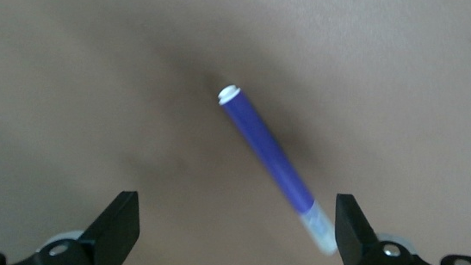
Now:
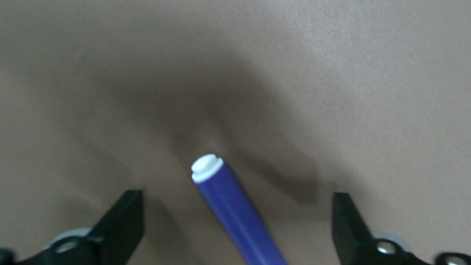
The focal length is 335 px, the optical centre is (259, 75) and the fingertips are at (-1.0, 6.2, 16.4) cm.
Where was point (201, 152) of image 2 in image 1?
[225, 84]
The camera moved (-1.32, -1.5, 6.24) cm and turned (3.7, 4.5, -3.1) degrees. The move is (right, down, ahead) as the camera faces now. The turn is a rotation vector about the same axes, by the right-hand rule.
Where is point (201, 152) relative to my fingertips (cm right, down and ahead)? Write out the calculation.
Same point in image 1: (225, 84)
Lens distortion: small
Corrected for the turn = (225, 84) rotated by (-3.7, -4.5, 3.1) degrees = (197, 103)
Disparity in y = 103 - 152 = -49 px
Pixels from centre = 103 - 75 = 28 px
Depth = (focal length · move down - pixels from centre · move ahead) / disparity = (335 · (-1.5) - 28 · 6.24) / (-49) = (-502.5 - 174.72) / (-49) = -677.22 / (-49) = 13.8 cm
Right of the camera = (x - centre x) · depth / focal length = (201 - 259) · 13.8 / 335 = -2.4 cm
Down from the camera = (y - centre y) · depth / focal length = (152 - 75) · 13.8 / 335 = 3.2 cm
From the fingertips = (right, down, depth) - fingertips = (-2.4, 3.2, 13.8) - (-1.0, 6.2, 16.4) = (-1.4, -3.0, -2.6) cm
Would closing now pinch that exact spot? no
